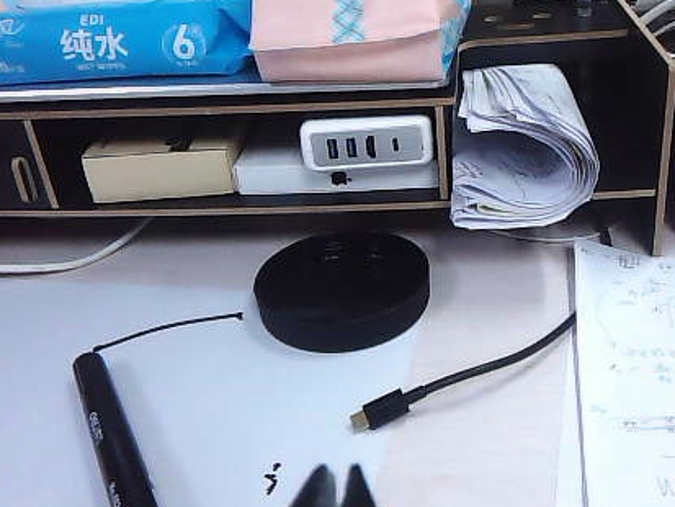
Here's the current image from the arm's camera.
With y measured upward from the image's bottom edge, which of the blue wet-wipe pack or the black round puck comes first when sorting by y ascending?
the black round puck
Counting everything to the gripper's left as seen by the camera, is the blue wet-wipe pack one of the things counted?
yes
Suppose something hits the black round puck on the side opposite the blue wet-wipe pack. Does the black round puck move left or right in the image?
left
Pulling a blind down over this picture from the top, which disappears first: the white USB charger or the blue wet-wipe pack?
the blue wet-wipe pack
